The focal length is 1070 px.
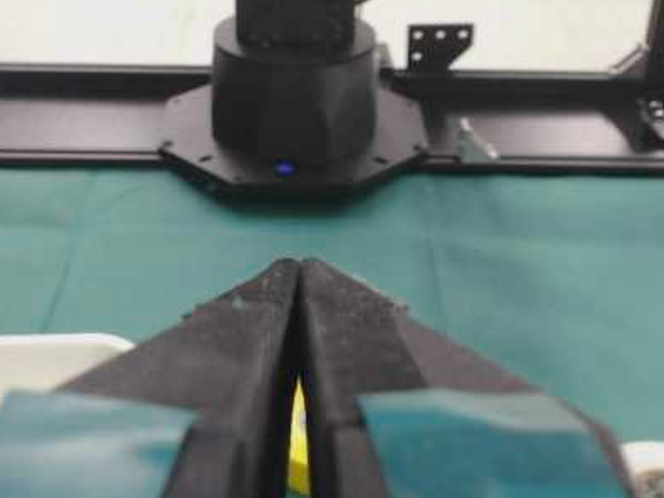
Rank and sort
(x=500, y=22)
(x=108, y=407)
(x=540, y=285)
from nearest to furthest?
(x=108, y=407)
(x=540, y=285)
(x=500, y=22)

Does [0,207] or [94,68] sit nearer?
[0,207]

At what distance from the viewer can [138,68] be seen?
0.938 metres

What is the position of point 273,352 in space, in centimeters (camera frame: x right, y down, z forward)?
(-0.7, 1.2, 12.4)

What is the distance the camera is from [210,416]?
0.099m

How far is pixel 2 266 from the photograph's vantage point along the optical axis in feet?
2.272

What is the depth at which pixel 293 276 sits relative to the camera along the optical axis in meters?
0.160

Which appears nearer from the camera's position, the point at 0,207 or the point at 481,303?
the point at 481,303

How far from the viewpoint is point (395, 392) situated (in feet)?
0.347

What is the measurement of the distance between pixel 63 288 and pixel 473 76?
453 mm

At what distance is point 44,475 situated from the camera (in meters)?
0.082

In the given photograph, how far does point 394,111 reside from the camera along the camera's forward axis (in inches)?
34.07

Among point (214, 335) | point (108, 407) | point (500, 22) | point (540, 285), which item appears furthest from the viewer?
point (500, 22)

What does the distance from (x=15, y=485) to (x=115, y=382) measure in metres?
0.027

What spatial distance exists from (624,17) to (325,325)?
3.352 metres

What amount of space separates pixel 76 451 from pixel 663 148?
859 millimetres

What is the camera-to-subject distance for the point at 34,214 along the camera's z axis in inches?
29.47

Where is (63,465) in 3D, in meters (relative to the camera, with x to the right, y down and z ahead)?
(-0.021, 0.017, 0.083)

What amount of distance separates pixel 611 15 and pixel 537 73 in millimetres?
2461

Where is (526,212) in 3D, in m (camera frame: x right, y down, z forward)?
(0.140, -0.026, 0.778)

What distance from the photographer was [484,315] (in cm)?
66.4

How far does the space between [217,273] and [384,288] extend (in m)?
0.108

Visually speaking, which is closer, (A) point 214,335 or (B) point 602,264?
(A) point 214,335
